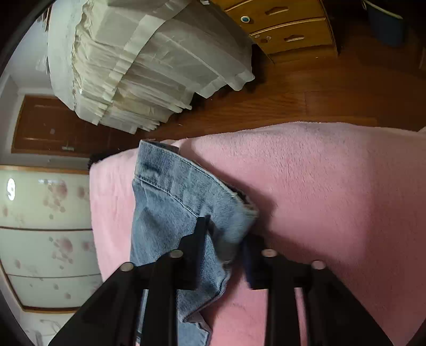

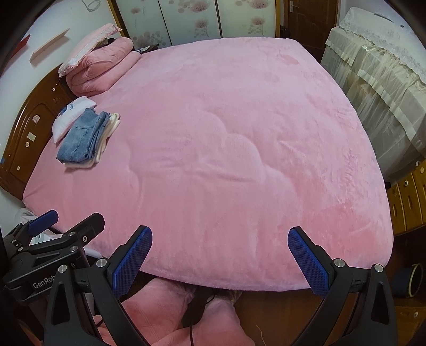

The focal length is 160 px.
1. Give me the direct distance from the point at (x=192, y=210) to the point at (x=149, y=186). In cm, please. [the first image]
6.3 cm
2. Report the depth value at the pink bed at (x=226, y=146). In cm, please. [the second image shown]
54.4 cm
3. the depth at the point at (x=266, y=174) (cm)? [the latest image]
48.6 cm
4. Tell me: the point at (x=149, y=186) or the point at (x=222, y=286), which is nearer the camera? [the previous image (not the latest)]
the point at (x=222, y=286)
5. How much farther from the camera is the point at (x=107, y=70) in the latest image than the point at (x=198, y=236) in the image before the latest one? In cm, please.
85.5 cm
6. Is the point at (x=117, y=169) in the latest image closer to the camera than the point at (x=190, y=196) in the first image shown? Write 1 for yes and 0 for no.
0
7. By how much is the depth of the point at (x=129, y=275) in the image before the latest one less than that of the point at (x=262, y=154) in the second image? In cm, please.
46.2 cm
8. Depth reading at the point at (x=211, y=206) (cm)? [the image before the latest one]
11.0 cm
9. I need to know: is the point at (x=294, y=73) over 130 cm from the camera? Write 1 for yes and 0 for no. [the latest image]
0
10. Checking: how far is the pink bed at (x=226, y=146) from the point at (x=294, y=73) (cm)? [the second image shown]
72.6 cm
